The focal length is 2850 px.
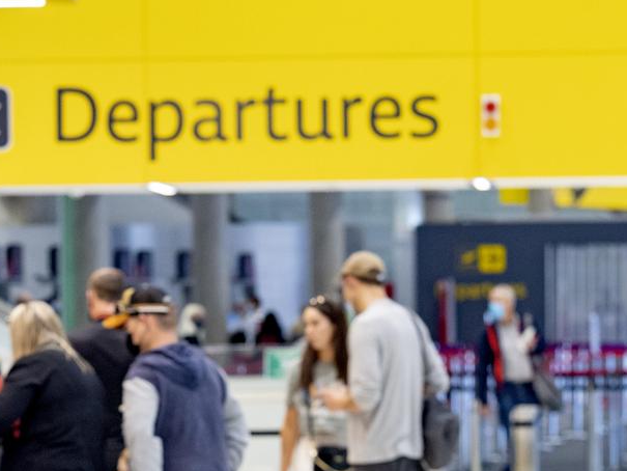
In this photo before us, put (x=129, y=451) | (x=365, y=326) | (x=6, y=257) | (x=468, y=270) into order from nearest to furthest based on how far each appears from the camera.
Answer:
(x=129, y=451) < (x=365, y=326) < (x=468, y=270) < (x=6, y=257)

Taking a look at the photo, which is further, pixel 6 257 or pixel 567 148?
pixel 6 257

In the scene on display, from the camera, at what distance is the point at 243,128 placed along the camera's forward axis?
446 inches

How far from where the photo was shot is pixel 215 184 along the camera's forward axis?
37.2 feet

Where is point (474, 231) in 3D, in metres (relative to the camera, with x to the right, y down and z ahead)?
(1.20, -0.03, 21.40)

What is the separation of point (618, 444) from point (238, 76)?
45.1ft

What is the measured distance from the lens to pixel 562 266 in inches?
853

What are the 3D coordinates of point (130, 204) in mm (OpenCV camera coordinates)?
(-2987, -499, 46348)

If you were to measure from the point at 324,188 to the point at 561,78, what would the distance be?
1.23 metres

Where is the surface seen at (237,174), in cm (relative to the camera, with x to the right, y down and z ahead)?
(-30, -24, 1134)

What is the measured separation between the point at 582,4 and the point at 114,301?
2.30 meters

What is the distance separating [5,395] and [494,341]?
9281 mm

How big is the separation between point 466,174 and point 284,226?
3866cm

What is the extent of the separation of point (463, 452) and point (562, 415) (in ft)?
12.3

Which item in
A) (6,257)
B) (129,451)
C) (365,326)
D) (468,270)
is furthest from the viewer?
(6,257)

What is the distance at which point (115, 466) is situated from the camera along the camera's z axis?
1034cm

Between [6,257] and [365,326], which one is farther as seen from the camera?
[6,257]

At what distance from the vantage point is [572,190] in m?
25.7

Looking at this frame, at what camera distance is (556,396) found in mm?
17566

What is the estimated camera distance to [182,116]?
37.1ft

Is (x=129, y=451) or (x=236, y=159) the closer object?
(x=129, y=451)

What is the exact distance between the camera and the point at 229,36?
1135 centimetres

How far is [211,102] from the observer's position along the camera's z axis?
11.3m
